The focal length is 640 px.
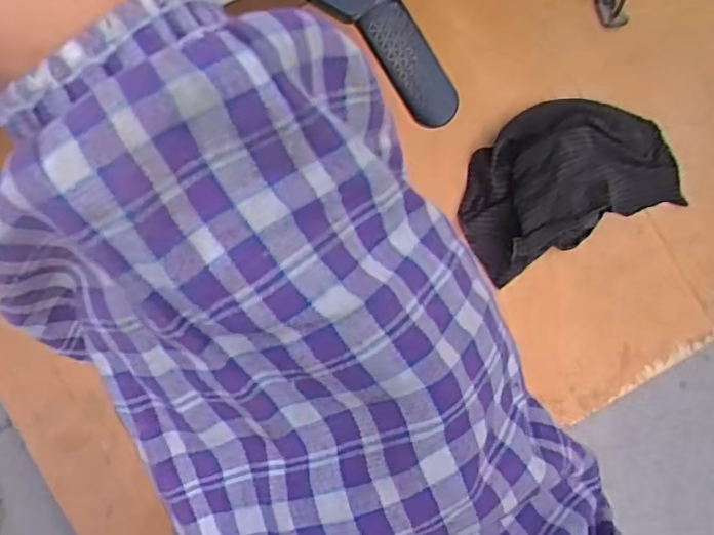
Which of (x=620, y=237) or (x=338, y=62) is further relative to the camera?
(x=620, y=237)

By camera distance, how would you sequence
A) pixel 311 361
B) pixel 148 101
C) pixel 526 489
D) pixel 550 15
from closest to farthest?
1. pixel 148 101
2. pixel 311 361
3. pixel 526 489
4. pixel 550 15

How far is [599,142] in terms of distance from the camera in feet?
2.150

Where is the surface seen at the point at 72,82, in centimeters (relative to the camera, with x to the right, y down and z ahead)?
(-4.9, -3.2, 10.9)

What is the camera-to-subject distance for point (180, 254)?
114 mm

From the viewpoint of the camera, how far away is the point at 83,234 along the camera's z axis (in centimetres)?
11.0

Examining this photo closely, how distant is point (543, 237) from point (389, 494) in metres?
0.539

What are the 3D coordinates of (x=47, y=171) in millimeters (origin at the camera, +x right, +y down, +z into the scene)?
(-51, -16, 106)

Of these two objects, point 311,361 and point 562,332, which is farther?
point 562,332

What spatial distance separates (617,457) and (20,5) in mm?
774

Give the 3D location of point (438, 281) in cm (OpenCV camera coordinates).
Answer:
(1.8, 0.3, 13.9)

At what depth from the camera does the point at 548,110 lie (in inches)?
25.71

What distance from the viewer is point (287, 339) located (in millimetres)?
126

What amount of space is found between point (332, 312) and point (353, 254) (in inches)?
0.51

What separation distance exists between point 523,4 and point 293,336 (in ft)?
2.091

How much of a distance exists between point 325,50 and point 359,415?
0.077m

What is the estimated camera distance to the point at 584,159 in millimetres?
633

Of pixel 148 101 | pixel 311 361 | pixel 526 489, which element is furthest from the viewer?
pixel 526 489

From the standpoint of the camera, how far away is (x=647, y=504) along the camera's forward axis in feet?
2.263

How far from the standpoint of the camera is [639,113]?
0.669m

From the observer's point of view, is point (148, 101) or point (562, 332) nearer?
point (148, 101)

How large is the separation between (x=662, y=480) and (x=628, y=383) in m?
0.102

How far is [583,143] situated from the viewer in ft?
2.108
